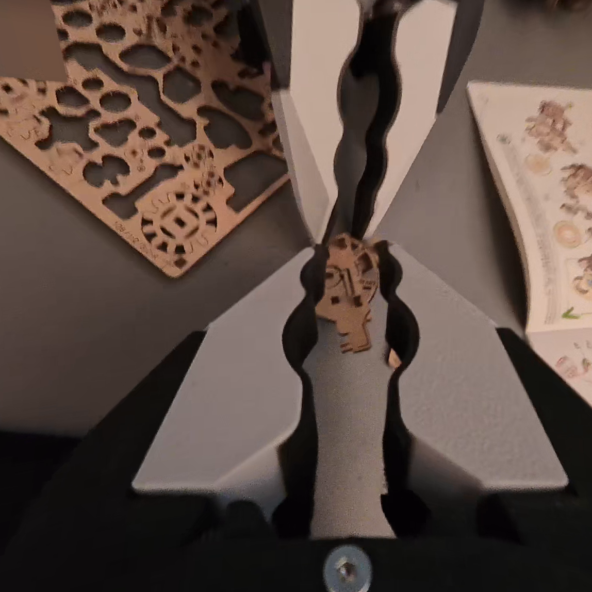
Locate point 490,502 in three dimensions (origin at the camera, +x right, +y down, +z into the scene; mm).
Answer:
(30, 31, 60)

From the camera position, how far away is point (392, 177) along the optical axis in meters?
0.169

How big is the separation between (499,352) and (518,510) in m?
0.034

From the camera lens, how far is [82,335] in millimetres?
179

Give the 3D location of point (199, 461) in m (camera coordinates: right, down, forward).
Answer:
(-0.014, 0.027, 0.071)

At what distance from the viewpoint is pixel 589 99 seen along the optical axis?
9.04 inches

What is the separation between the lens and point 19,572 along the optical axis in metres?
0.061

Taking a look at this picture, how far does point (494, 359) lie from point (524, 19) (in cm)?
27.9

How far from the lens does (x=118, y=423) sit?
7.9 centimetres

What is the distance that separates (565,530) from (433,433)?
22mm

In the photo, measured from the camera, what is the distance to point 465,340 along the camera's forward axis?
87mm

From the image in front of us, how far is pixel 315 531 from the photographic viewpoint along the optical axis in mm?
162

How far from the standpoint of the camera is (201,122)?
20.6cm

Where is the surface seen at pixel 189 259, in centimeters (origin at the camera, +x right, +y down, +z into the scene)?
(-4.3, -1.6, 18.7)

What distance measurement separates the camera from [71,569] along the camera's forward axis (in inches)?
2.36
